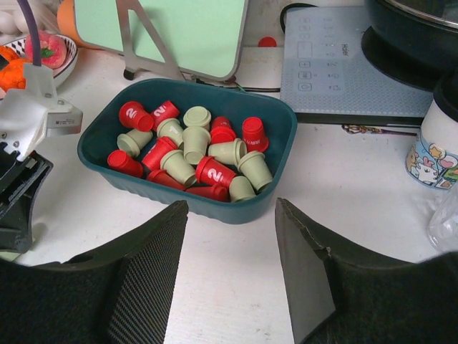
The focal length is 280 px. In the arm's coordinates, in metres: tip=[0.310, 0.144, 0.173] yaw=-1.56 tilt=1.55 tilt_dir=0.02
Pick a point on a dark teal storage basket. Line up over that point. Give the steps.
Dark teal storage basket: pixel (237, 105)
Where the gripper would land: (246, 295)
Offset right in the image ≈ 0.001 m
Offset up in the image ≈ 0.219 m
Image right, in the arm's axes = (cos(yaw), sin(yaw)) = (cos(-1.56), sin(-1.56)) = (0.011, -1.000)
Image up, in the arm's axes = (-sin(yaw), cos(yaw)) = (1.000, 0.011)
Move = offset right × image right + offset up × image up = 0.001 × (0.011, -1.000) + 0.219 × (1.000, 0.011) = (0.219, 0.001) m
Target = tip + move = (0.310, 0.144) + (0.219, 0.001) = (0.529, 0.145) m
Length of the move = √(0.219² + 0.001²) = 0.219 m
Lined up before moving (within 0.02 m)? 0.219 ≥ 0.02, so no
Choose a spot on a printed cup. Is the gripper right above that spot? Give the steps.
Printed cup: pixel (253, 168)
Where the gripper would land: (246, 295)
Offset right in the image ≈ 0.016 m
Offset up in the image ≈ 0.129 m
Image right, in the arm's axes = (cos(yaw), sin(yaw)) = (cos(-1.56), sin(-1.56)) = (0.011, -1.000)
Image up, in the arm's axes = (-sin(yaw), cos(yaw)) = (1.000, 0.011)
Move = offset right × image right + offset up × image up = 0.016 × (0.011, -1.000) + 0.129 × (1.000, 0.011) = (0.129, -0.015) m
Target = tip + move = (0.310, 0.144) + (0.129, -0.015) = (0.439, 0.129) m
Length of the move = √(0.129² + (-0.015)²) = 0.130 m
Lined up (within 0.02 m)? 0.130 ≥ 0.02, so no
